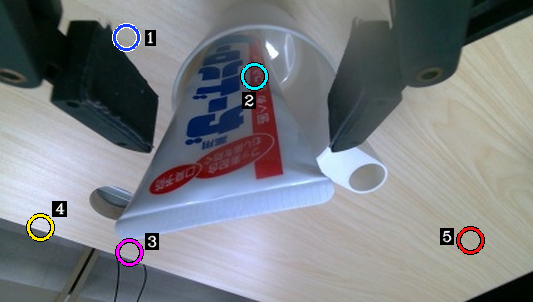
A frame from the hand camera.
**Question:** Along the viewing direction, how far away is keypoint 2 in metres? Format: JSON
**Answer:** {"answer_m": 0.10}

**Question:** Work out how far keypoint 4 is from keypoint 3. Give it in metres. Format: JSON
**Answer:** {"answer_m": 0.09}

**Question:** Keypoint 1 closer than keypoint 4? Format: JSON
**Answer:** {"answer": true}

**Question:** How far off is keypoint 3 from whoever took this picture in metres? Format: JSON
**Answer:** {"answer_m": 0.32}

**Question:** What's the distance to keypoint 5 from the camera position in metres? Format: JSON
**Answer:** {"answer_m": 0.36}

